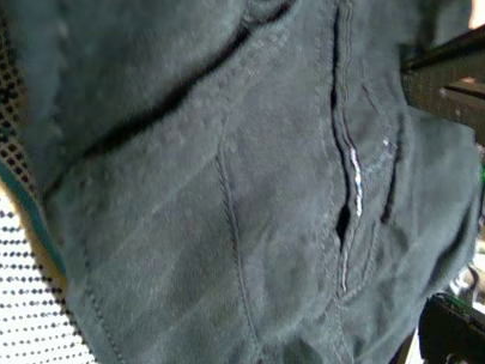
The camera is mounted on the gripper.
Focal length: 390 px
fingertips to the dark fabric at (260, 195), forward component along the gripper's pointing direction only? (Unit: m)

Approx. 0.054 m

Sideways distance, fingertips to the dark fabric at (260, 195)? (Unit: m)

0.008 m to the right

